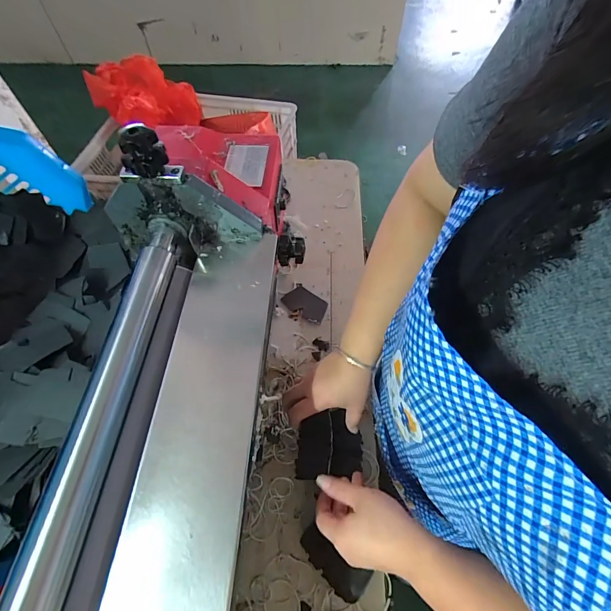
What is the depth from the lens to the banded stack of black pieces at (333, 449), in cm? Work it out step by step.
Edge pixels: (334, 409), (334, 476)
Real size across the view ≈ 8.9 cm
Size in pixels = 476 - 409 = 67 px
Focal length ≈ 340 px
Depth = focal length × real size / size in pixels = 340 × 8.9 / 67 = 45.2 cm
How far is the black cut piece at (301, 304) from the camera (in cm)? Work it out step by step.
Edge pixels: (285, 294), (323, 319)
Real size across the view ≈ 8.4 cm
Size in pixels = √((323 - 285)² + (319 - 294)²) = 45 px
Depth = focal length × real size / size in pixels = 340 × 8.4 / 45 = 63.5 cm
